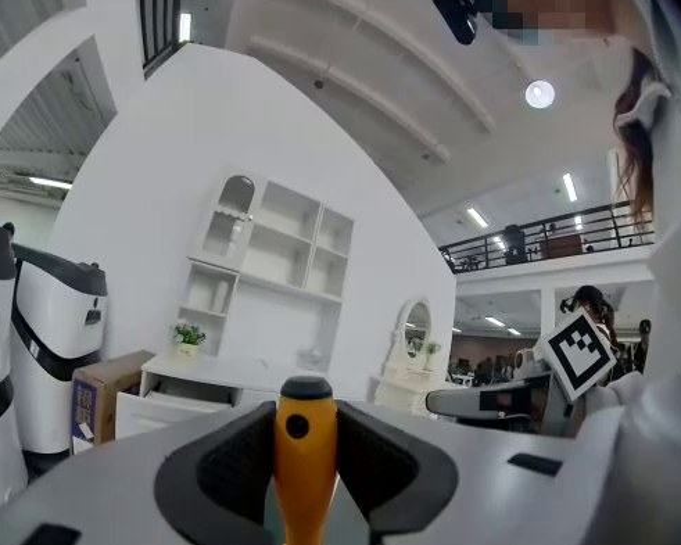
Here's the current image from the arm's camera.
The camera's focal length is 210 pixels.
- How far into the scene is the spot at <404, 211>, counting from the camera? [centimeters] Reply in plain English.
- The depth of the spot at <404, 211> is 232 centimeters.
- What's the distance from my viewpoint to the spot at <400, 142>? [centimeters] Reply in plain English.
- The camera sees the spot at <400, 142> at a depth of 492 centimeters.
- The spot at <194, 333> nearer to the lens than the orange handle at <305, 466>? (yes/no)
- No
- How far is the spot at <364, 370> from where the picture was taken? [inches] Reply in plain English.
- From the viewpoint of this photo, the spot at <364, 370> is 66 inches away.
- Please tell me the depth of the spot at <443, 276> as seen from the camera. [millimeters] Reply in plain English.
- The depth of the spot at <443, 276> is 2565 millimeters.
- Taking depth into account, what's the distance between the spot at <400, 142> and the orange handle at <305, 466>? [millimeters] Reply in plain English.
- A straight line from the spot at <400, 142> to the orange handle at <305, 466> would be 6083 millimeters long.
